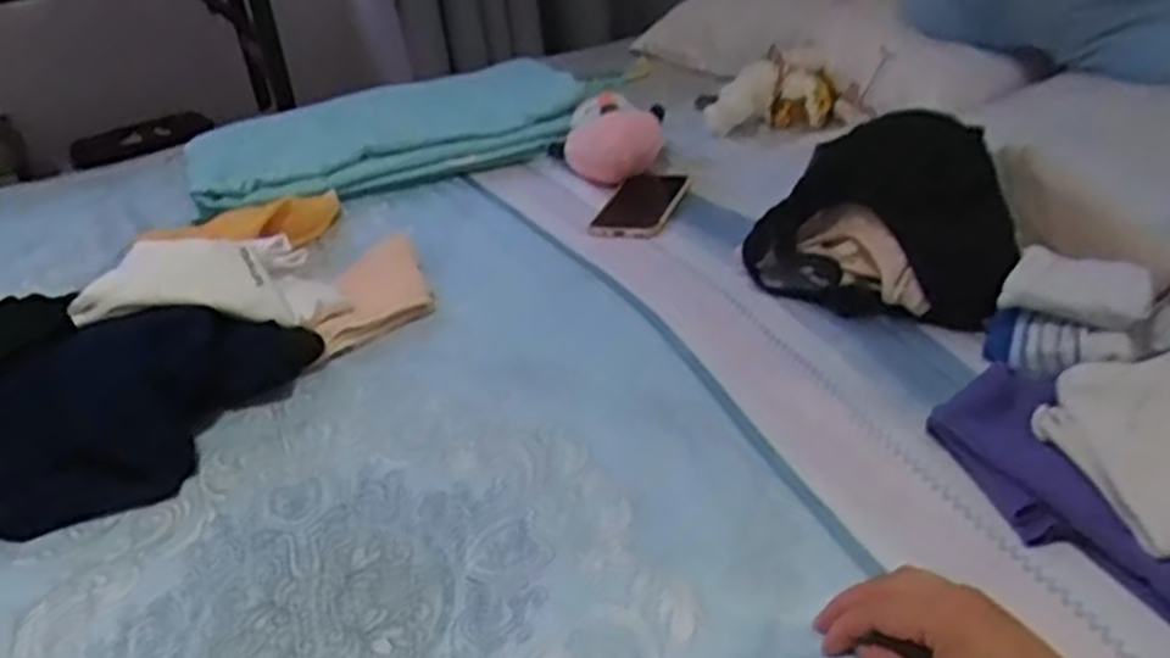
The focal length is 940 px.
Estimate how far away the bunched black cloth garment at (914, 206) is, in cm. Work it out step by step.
Edges: (742, 244), (1018, 246)
Real size ≈ 24.4 cm
Size in the image = √((1018 - 742)² + (246 - 244)²) = 276 px
Distance = focal length · real size / size in the image = 940 · 24.4 / 276 = 83.1 cm
